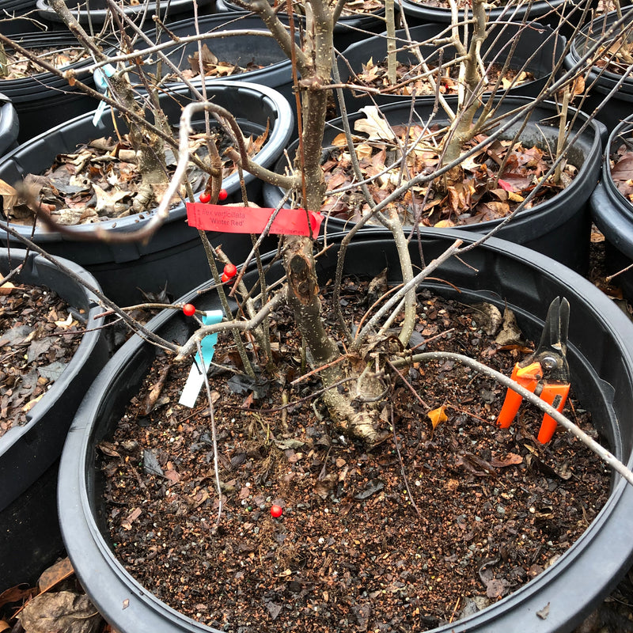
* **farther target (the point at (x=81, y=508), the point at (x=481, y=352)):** the point at (x=481, y=352)
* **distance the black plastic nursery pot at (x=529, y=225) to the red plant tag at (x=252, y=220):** 52 cm
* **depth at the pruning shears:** 102 cm
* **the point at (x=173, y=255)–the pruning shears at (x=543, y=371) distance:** 65 cm
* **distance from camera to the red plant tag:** 89 cm
